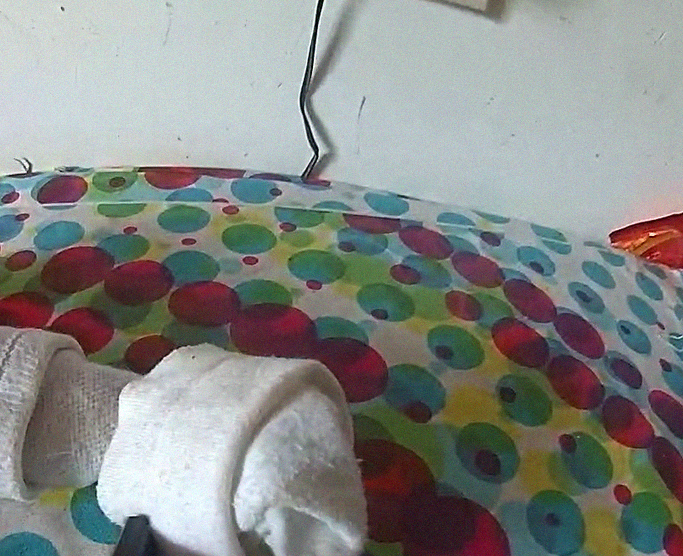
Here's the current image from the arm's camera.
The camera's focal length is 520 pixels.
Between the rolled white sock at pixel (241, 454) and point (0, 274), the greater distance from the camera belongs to point (0, 274).
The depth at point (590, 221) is 32 centimeters.
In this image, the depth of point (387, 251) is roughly 25 centimeters.
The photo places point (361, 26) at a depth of 25 centimeters.
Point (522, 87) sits 27 centimeters from the camera.
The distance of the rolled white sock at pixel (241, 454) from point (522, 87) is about 26 centimeters.
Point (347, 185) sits 30 centimeters from the camera.
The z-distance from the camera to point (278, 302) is 21 centimeters.
